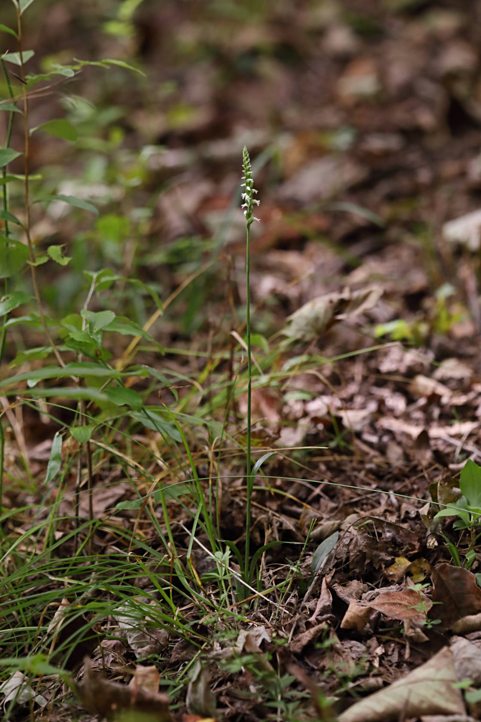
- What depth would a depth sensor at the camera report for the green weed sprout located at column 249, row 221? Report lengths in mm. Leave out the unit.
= 448
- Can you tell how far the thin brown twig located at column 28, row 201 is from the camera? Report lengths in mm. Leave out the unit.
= 549
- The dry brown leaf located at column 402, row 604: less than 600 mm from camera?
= Yes
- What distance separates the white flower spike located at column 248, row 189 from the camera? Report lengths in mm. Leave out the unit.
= 462
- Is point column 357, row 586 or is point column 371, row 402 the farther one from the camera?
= point column 371, row 402
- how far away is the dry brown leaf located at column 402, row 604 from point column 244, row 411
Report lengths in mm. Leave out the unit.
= 275
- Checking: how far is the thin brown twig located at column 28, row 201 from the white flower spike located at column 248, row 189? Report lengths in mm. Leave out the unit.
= 175
